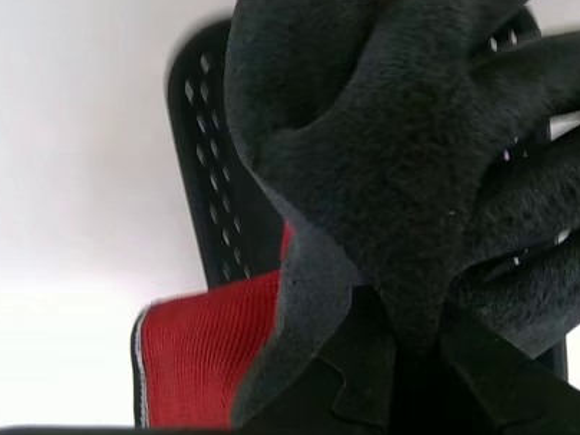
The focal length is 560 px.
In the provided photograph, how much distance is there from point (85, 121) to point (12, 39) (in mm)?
49

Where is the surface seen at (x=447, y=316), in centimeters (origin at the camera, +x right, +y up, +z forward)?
(2.5, -1.5, 8.6)

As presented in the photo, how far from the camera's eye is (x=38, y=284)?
266 mm

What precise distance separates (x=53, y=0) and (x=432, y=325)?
241 mm

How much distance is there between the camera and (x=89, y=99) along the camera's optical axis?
0.26m

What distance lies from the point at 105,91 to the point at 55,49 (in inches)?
1.16

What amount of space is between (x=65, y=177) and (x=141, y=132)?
41mm

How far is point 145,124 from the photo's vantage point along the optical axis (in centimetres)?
25.3

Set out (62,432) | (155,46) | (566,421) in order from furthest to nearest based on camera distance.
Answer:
(155,46)
(566,421)
(62,432)

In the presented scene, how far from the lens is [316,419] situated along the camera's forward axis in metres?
0.06

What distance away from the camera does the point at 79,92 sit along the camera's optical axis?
0.26m

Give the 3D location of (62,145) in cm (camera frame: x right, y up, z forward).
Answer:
(-10.2, 3.2, 26.0)

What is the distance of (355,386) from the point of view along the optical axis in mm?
64

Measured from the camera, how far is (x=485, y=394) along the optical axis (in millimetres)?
62

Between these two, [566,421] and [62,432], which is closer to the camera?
[62,432]

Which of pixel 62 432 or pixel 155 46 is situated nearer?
pixel 62 432

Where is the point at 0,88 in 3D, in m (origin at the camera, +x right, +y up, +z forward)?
(-0.129, 0.058, 0.261)

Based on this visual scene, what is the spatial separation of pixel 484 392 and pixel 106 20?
24.3 cm

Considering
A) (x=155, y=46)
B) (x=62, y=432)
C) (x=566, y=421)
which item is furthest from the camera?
(x=155, y=46)

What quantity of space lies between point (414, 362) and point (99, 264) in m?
0.20

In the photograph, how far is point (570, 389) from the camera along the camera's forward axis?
0.06 meters

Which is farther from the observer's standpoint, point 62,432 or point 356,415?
point 356,415

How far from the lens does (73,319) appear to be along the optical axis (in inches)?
10.42
